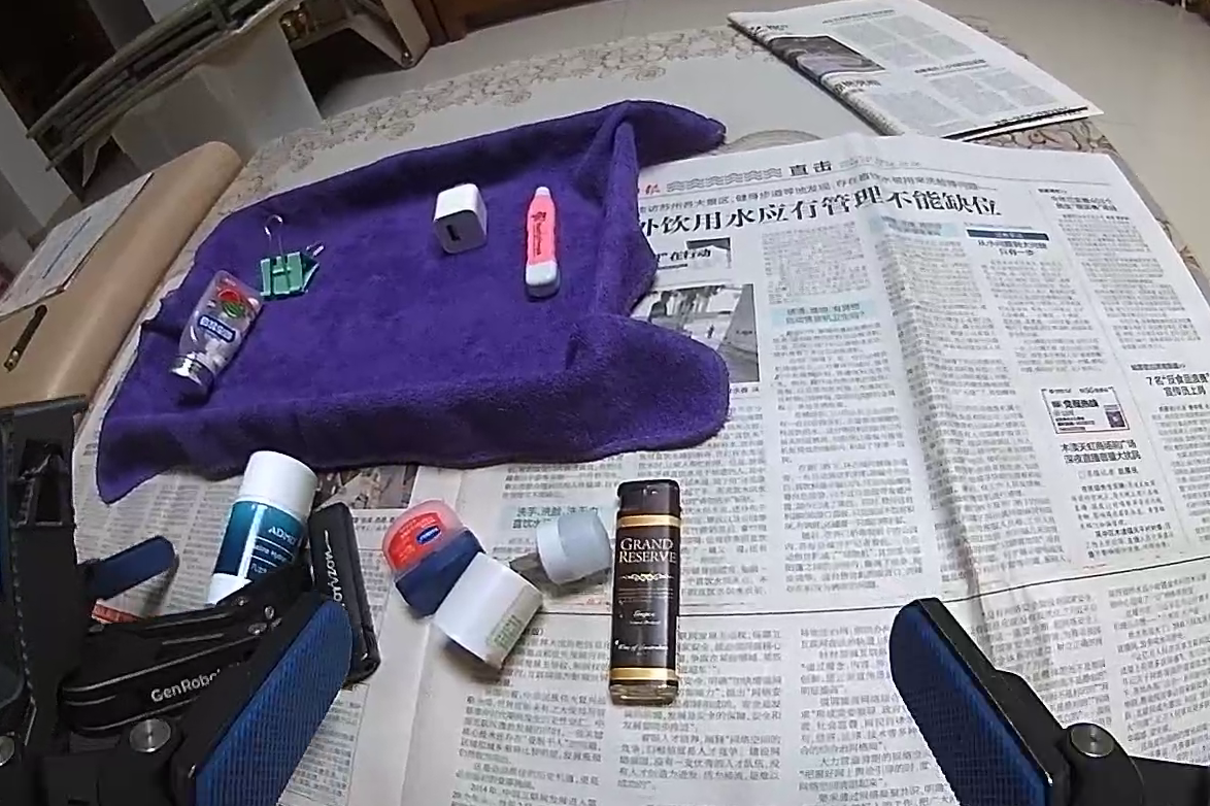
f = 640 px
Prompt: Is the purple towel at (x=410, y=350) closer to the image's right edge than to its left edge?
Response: no

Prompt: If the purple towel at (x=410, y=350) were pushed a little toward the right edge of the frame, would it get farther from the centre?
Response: no

